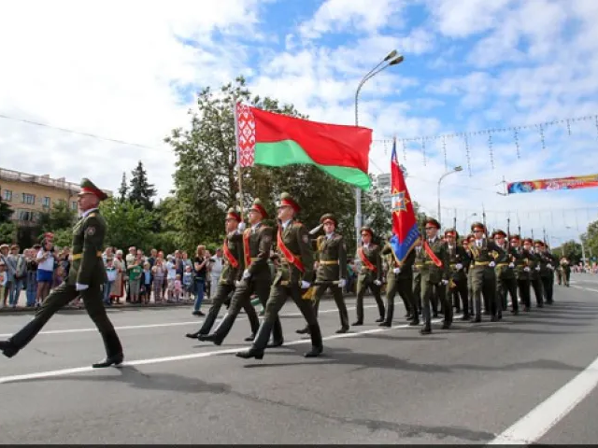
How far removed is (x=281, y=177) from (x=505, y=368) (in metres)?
21.9

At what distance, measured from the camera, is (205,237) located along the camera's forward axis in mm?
28348

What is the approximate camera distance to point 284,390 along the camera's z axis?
434cm

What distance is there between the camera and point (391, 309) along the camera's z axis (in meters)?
9.30

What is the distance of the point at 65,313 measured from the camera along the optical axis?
458 inches

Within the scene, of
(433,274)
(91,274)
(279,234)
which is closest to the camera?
(91,274)

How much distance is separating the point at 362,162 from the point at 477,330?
3913 mm

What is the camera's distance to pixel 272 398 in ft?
13.4

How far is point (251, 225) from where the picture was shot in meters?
6.63

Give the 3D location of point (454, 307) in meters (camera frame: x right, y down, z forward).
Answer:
(4.34, 2.33, 13.72)

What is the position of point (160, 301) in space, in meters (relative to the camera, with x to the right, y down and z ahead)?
(-4.52, 2.54, 15.80)

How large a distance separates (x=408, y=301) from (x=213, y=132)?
20010 millimetres

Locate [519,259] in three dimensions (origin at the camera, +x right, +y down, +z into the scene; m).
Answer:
(5.93, 0.96, 13.22)

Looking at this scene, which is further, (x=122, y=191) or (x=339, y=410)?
(x=122, y=191)

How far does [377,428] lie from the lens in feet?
11.1

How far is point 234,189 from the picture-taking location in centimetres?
2698

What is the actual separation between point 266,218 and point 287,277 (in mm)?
1245

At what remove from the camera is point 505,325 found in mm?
9497

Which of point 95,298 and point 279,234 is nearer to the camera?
point 95,298

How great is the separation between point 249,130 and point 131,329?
4120 mm

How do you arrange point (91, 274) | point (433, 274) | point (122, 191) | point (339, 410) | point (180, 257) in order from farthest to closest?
point (122, 191)
point (180, 257)
point (433, 274)
point (91, 274)
point (339, 410)

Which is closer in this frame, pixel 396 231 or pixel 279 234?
pixel 279 234

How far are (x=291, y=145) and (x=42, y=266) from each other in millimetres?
8107
